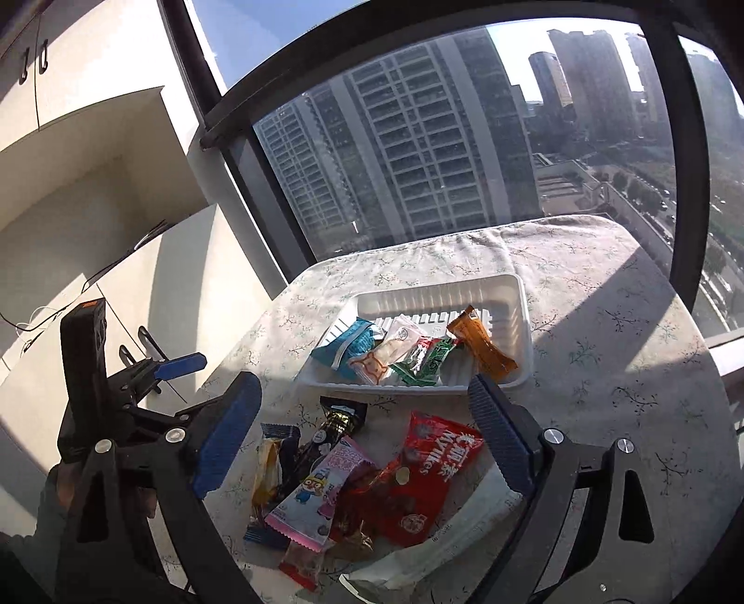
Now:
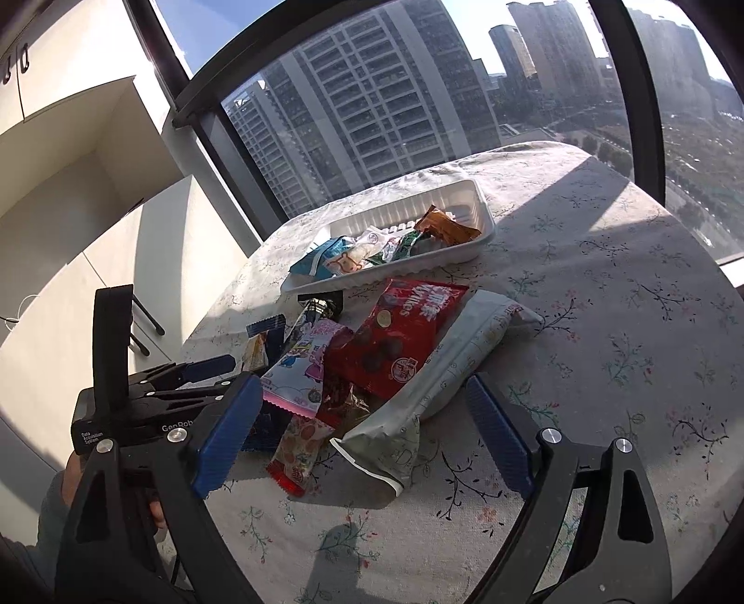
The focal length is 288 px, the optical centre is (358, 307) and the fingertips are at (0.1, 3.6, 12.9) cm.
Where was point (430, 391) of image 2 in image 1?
[430, 566]
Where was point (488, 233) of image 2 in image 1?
[524, 369]
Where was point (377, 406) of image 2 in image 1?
[383, 552]
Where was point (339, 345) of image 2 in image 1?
[355, 488]
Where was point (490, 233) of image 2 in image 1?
[526, 366]
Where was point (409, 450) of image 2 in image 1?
[404, 595]
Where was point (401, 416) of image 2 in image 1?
[402, 578]
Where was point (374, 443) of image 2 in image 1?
[376, 589]
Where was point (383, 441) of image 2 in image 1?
[384, 590]
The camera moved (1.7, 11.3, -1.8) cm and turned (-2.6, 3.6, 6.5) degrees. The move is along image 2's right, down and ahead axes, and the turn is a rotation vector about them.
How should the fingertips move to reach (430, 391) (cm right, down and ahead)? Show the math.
Match in image 1: (430, 566)
Lens distortion: too large to triangulate
Depth by eye ≈ 16.2 cm
Right of the camera ≈ 4.2 cm
Down from the camera ≈ 5.0 cm
Offset = (right, down, depth) - fingertips = (4.2, 5.0, 16.2) - (0.1, 3.6, 12.9) = (4.1, 1.4, 3.3) cm
Between the fingers? no
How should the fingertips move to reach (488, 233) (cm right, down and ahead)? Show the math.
Match in image 1: (524, 369)
Lens distortion: too large to triangulate
Depth by eye ≈ 26.6 cm
Right of the camera ≈ 13.2 cm
Down from the camera ≈ -7.6 cm
Offset = (right, down, depth) - fingertips = (13.2, -7.6, 26.6) - (0.1, 3.6, 12.9) = (13.1, -11.2, 13.7) cm
Between the fingers? no
